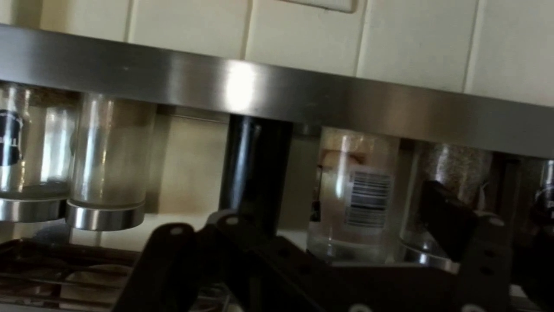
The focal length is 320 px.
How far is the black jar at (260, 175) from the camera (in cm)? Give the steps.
Actual size ≈ 3.8 cm
Opposite edges: (222, 171), (284, 179)
Size in pixels = √((284 - 222)² + (179 - 171)²) = 63 px
Depth = focal length × actual size / size in pixels = 320 × 3.8 / 63 = 19.3 cm
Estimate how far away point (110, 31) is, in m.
0.227
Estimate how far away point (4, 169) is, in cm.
18.4
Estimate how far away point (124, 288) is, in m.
0.085
